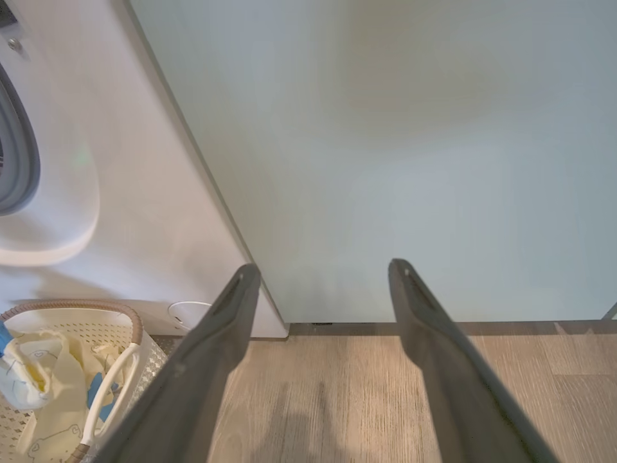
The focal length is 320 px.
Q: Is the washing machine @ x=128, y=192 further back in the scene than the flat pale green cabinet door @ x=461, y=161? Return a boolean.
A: true
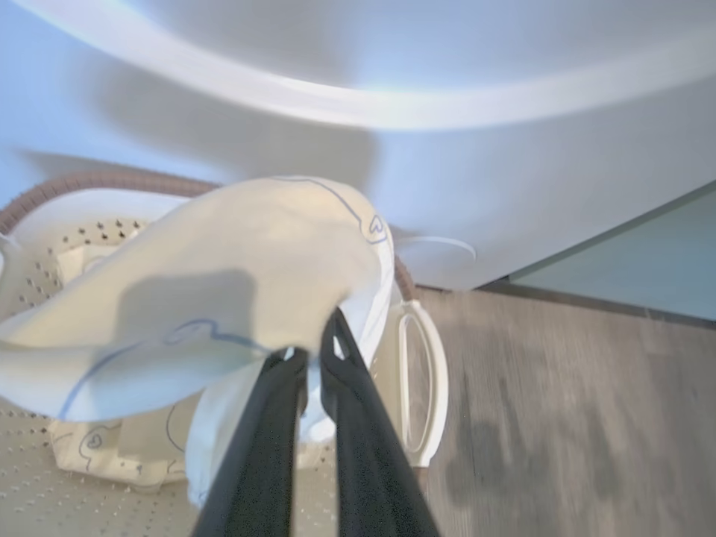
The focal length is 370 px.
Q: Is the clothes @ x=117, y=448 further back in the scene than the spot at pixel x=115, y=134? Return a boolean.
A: true
